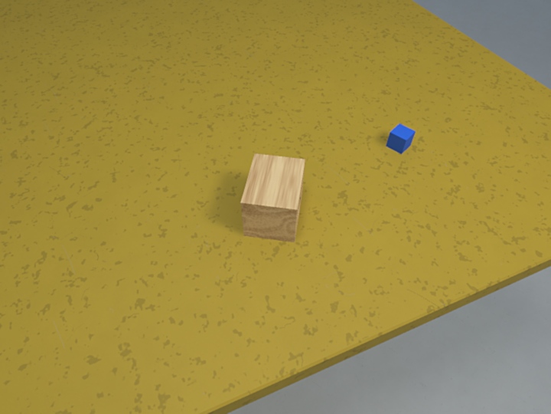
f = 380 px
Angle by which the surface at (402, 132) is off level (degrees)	0
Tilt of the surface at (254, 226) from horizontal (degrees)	90
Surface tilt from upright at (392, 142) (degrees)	0
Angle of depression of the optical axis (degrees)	50
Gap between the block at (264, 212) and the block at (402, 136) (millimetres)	136
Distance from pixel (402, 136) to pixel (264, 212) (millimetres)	211
